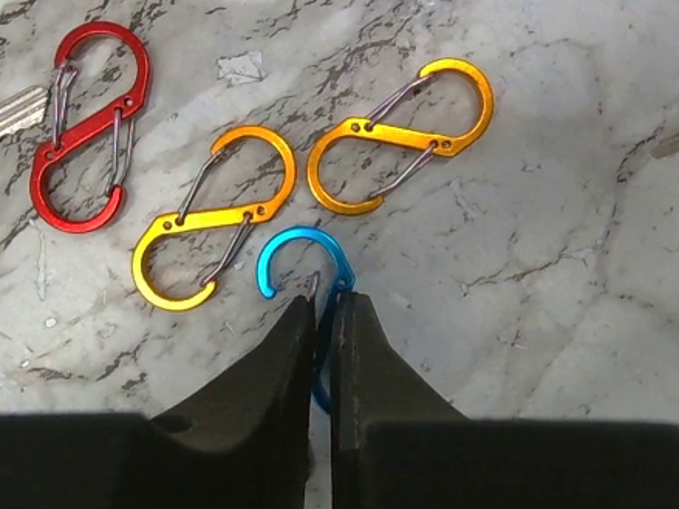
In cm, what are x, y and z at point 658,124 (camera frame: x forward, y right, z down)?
(15.5, 8.4, -3.4)

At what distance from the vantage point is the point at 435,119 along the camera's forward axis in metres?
0.152

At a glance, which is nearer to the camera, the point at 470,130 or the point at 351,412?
the point at 351,412

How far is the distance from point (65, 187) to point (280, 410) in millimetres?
100

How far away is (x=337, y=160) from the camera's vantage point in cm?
15.2

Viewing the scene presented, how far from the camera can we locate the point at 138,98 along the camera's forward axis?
0.144 metres

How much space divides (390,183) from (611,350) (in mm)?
74

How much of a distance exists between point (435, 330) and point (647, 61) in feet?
0.293

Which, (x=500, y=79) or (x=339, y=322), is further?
(x=500, y=79)

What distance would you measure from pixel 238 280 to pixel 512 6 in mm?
98

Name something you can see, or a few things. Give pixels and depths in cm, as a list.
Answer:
- blue S-shaped clip [297, 254]: 15.4 cm
- red clip [88, 126]: 14.4 cm

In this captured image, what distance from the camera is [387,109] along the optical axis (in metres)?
0.144

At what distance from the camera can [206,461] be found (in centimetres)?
4.4

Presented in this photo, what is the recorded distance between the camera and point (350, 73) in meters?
0.151

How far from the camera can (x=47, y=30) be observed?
0.483 ft

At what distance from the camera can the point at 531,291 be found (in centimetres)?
15.7

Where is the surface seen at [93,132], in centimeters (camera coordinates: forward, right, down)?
(14.5, -5.9, -2.9)
